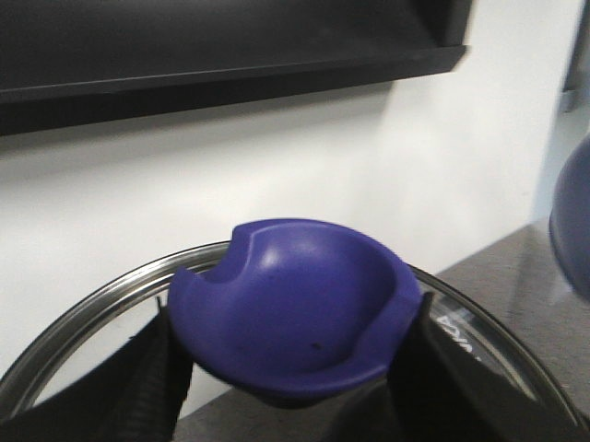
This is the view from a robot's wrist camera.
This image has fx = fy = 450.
Question: From this vantage point, how far off is the dark shelf at [231, 47]?
A: 11.4 in B: 22.2 in
Answer: A

Question: Let me know the depth of point [398, 76].
A: 3.6 in B: 15.1 in C: 30.7 in D: 7.4 in
Answer: B

Question: Can you tell me whether point [320, 153] or point [353, 309] is closer to the camera?
A: point [353, 309] B: point [320, 153]
Answer: A

